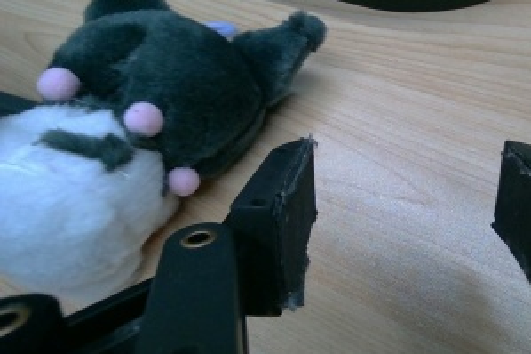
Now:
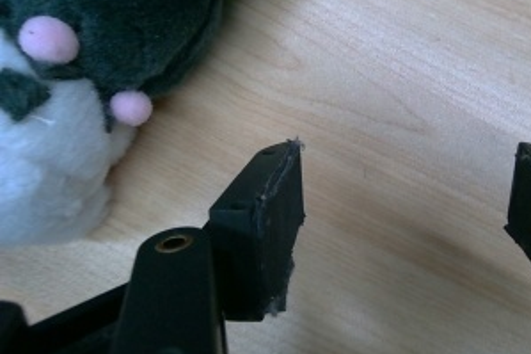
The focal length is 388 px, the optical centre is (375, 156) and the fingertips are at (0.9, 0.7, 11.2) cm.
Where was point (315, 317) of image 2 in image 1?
out of view
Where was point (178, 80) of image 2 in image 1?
[222, 165]
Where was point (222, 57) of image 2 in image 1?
[257, 152]
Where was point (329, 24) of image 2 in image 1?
[344, 123]
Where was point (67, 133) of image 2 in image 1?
[137, 188]
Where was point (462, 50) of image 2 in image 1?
[460, 137]
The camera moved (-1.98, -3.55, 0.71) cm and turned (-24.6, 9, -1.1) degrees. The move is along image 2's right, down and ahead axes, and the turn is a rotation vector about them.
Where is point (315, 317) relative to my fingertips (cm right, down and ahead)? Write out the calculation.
Match in image 1: out of view, so can't triangulate
Depth by eye ≈ 12.0 cm
Right of the camera = (x - centre x) × depth / focal length = (315 - 375) × 12.0 / 388 = -1.9 cm
Down from the camera = (y - centre y) × depth / focal length = (317 - 156) × 12.0 / 388 = 5.0 cm
From the fingertips = (right, down, depth) - fingertips = (-1.9, 5.0, 12.0) - (0.9, 0.7, 11.2) = (-2.8, 4.3, 0.8) cm
Would the fingertips close on that exact spot? no
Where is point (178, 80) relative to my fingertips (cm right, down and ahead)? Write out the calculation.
Match in image 1: (222, 165)
Lens distortion: small
Corrected for the turn = (222, 165) rotated by (24.6, -9, 1.1) degrees = (128, -23)
Shift in y = -23 - 80 = -103 px
Pixels from centre = -23 - 156 = -179 px
Depth = (focal length × move down - pixels from centre × move ahead) / shift = (388 × (-3.55) - (-179) × 0.71) / (-103) = (-1377.4 - (-127.09)) / (-103) = -1250.31 / (-103) = 12.1 cm
Right of the camera = (x - centre x) × depth / focal length = (178 - 375) × 12.1 / 388 = -6.1 cm
Down from the camera = (y - centre y) × depth / focal length = (80 - 156) × 12.1 / 388 = -2.4 cm
From the fingertips = (right, down, depth) - fingertips = (-6.1, -2.4, 12.1) - (0.9, 0.7, 11.2) = (-7.0, -3.1, 0.9) cm
Would the fingertips close on that exact spot? no
